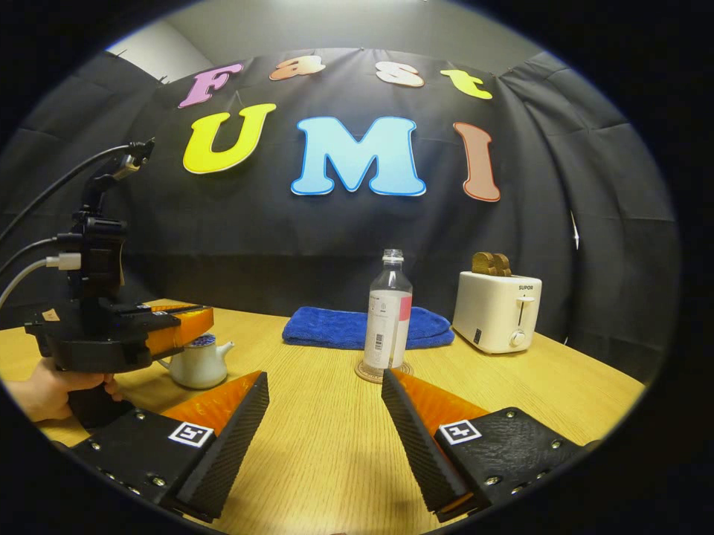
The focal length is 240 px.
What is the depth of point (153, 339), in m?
0.155
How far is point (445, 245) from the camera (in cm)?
57.1
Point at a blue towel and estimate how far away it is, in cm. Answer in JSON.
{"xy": [320, 328], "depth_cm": 46.1}
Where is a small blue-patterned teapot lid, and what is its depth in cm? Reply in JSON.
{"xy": [207, 339], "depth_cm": 26.1}
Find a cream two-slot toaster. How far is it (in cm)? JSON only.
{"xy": [498, 299], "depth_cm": 33.1}
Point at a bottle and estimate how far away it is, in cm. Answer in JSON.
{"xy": [390, 290], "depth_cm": 30.0}
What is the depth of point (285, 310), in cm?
63.4
